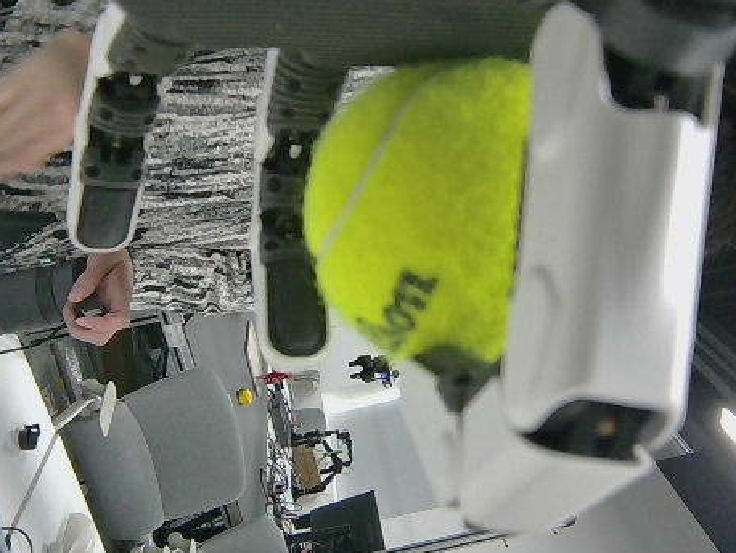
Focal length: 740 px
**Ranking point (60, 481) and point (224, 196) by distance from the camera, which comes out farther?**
Point (60, 481).

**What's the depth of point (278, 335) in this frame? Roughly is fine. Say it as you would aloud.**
Nineteen centimetres.

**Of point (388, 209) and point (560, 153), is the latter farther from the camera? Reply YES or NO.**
NO.

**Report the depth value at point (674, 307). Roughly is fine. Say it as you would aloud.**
Seven centimetres.

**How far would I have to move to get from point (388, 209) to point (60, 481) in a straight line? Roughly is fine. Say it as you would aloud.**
One hundred nineteen centimetres.

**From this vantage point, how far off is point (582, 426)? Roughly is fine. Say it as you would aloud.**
Eight centimetres.

